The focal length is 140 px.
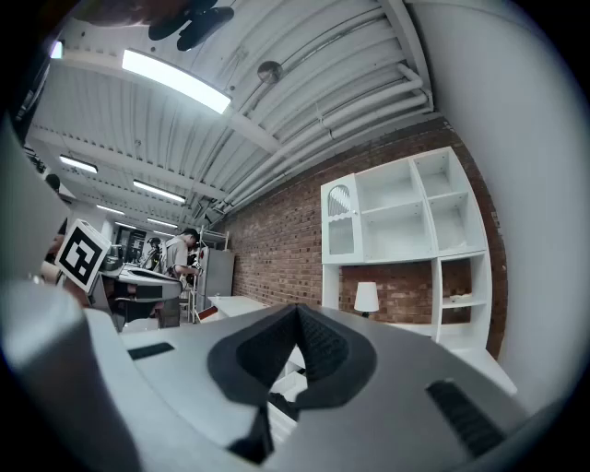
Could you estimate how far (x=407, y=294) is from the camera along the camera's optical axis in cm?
81.5

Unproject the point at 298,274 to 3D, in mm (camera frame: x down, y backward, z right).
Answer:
(437, -1528, -6)

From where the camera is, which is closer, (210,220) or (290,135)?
(290,135)

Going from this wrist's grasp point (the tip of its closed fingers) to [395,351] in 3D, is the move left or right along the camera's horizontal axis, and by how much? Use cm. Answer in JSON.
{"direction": "right", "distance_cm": 4.8}

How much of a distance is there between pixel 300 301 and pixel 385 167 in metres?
1.47

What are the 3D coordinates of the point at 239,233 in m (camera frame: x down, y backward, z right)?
(-0.034, -2.790, -1.246)

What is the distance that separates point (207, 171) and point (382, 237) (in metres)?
3.10

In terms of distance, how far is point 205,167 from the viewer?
2250 mm

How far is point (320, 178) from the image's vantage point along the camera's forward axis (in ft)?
5.39

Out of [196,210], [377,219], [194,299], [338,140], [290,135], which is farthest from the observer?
[196,210]

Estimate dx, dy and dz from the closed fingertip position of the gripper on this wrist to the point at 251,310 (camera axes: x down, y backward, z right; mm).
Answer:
(808, -1340, -539)

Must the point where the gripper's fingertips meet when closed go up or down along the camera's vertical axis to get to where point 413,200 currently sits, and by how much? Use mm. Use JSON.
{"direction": "up", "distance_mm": 261}

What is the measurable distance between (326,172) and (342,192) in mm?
730

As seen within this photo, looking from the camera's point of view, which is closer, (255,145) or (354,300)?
(354,300)

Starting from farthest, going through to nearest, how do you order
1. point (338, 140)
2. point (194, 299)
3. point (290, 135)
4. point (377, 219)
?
point (194, 299)
point (290, 135)
point (338, 140)
point (377, 219)

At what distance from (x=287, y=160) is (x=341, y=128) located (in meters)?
0.77

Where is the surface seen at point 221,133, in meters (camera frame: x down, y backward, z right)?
(-1.461, -1.583, -1.100)

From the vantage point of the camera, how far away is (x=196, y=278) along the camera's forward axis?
233.6cm

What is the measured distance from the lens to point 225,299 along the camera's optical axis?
182.8 centimetres

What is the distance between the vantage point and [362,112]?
1038mm

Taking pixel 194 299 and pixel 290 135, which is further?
pixel 194 299

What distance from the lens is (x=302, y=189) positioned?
1804 mm

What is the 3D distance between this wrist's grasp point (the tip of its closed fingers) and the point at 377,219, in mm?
1056

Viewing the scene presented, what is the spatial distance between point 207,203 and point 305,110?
335.8 cm

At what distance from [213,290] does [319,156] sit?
8.862 feet

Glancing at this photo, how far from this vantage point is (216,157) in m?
2.03

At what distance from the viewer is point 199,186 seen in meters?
2.57
